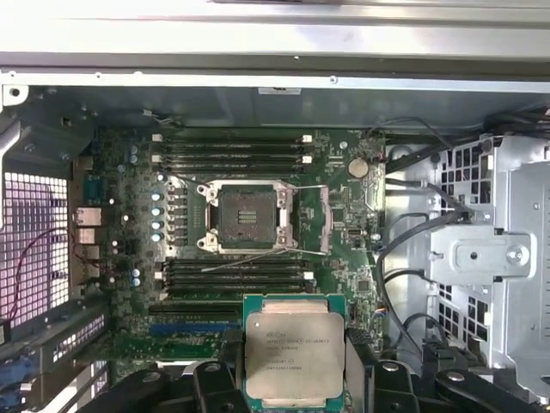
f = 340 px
[INFO] the spot at (391, 187) camera depth: 37.2 centimetres
[INFO] the green motherboard at (344, 216) camera depth: 35.7 centimetres
[INFO] the empty cpu socket at (242, 216) camera depth: 35.0 centimetres
[INFO] the spot at (124, 350) camera depth: 29.7 centimetres
[INFO] the spot at (179, 77) camera depth: 20.1 centimetres
[INFO] the spot at (102, 223) camera depth: 32.5 centimetres
[INFO] real distance the spot at (325, 204) to the green motherboard at (344, 216): 2.4 centimetres
[INFO] the spot at (297, 43) distance to camera: 37.2 centimetres
